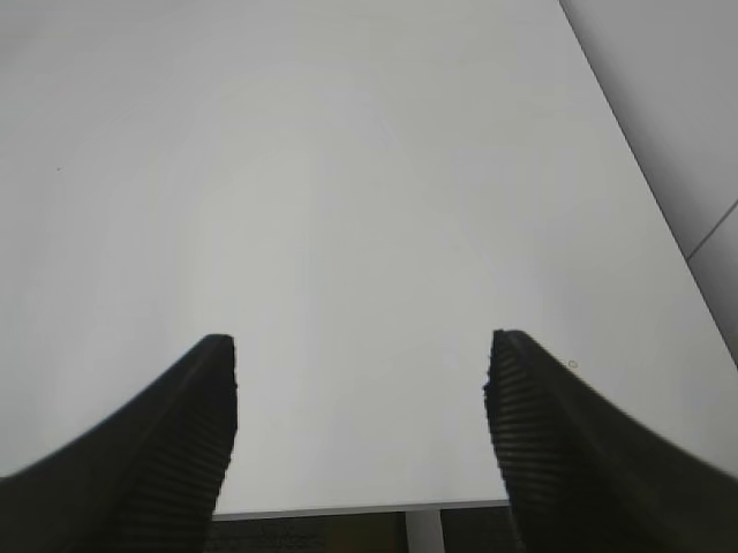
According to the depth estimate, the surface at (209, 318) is 0.384 m from the camera.
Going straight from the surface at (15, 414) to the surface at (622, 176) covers 0.488 m.
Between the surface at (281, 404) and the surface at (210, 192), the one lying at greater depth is the surface at (210, 192).
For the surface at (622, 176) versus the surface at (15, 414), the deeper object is the surface at (622, 176).
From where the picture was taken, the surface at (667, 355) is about 0.396 m away.
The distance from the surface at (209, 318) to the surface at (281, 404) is 0.080 m.
